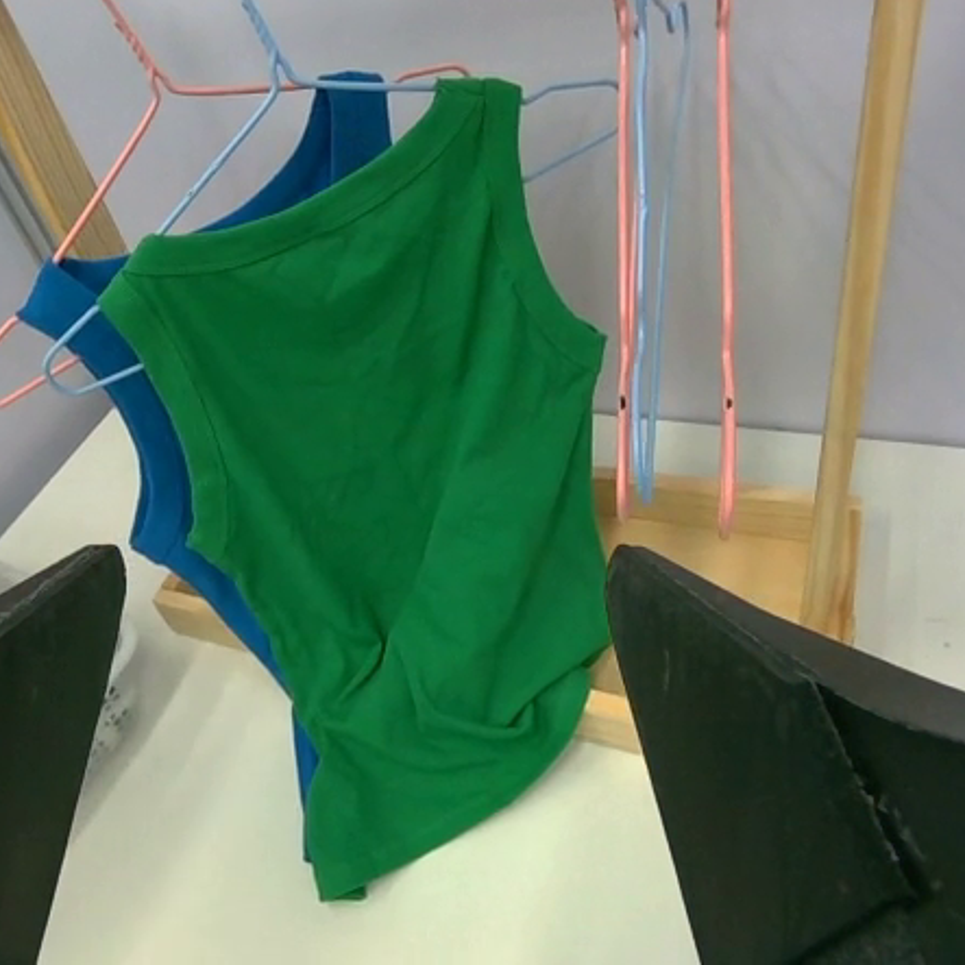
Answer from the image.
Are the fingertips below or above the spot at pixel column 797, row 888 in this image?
above

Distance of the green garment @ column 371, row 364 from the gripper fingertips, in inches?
16.6

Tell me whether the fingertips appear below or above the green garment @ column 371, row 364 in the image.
below

